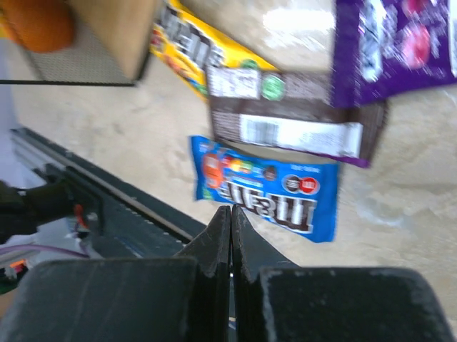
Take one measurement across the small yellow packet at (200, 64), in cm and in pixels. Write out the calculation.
Actual span ≈ 5.2 cm
Opposite edges: (187, 83), (222, 33)
Span in the image = √((222 - 187)² + (83 - 33)²) = 61 px
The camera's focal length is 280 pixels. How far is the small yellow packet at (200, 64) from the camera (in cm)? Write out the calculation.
Distance from the camera = focal length × actual span / span in the image = 280 × 5.2 / 61 = 23.9 cm
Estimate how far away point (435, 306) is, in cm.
3.1
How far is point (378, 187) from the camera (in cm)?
18.3
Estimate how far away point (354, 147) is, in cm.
18.2
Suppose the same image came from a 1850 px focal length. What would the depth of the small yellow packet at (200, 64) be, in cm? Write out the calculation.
Distance from the camera = focal length × actual span / span in the image = 1850 × 5.2 / 61 = 157.7 cm
